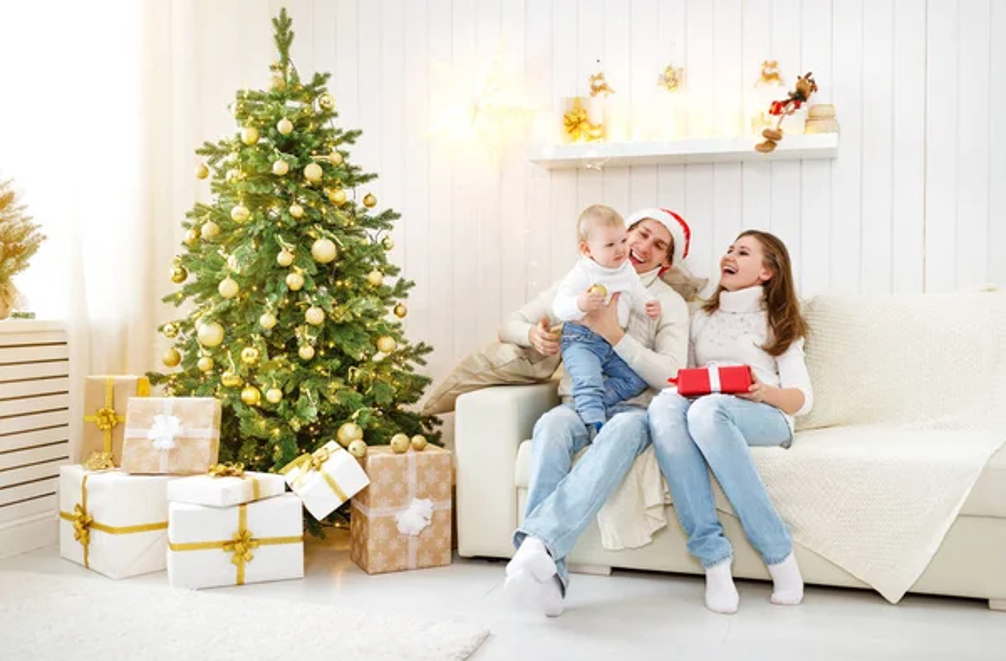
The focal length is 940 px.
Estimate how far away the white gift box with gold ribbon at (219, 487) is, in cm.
249.4
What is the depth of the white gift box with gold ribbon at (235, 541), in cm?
247.3
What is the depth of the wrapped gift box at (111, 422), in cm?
282.2
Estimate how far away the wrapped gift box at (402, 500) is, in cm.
263.1
